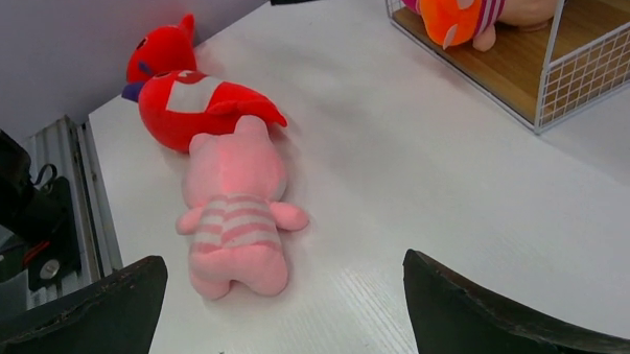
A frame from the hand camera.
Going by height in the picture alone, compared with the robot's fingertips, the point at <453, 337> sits lower.
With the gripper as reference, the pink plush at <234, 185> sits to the left.
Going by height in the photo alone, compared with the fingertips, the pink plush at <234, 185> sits higher.
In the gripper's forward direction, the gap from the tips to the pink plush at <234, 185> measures 19.9 cm.
